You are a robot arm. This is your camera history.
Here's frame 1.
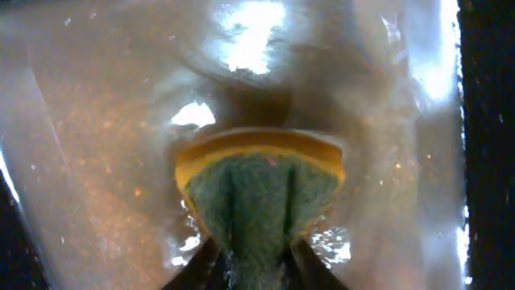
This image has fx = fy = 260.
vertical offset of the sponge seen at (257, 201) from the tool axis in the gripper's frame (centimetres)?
Roughly 2.4 cm up.

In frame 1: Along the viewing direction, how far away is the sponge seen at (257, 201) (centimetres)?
That's 7.7 cm.

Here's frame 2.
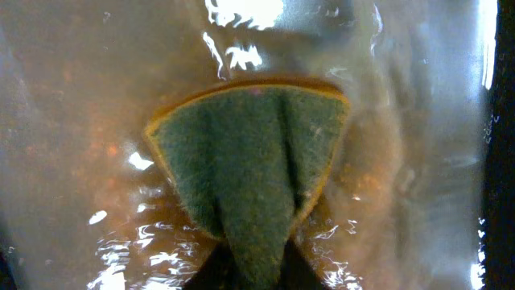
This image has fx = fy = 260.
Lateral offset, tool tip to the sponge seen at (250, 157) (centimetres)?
Roughly 0.1 cm to the left.

